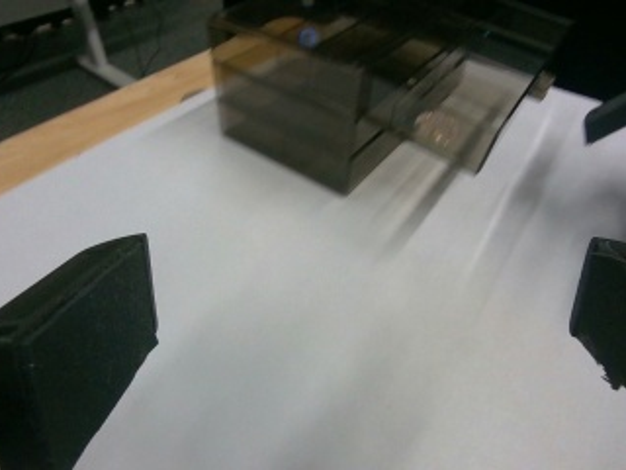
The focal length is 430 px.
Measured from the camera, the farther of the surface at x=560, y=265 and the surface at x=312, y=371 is the surface at x=560, y=265.
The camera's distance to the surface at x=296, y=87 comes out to 295 millimeters.
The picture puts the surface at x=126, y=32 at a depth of 2064 millimeters.
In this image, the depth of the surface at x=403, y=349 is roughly 246 millimeters.
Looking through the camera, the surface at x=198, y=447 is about 206 millimeters away.
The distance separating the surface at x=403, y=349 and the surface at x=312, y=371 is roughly 55 millimeters.
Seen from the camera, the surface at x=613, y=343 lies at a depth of 78 millimeters.
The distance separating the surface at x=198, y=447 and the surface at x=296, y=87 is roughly 228 millimeters.
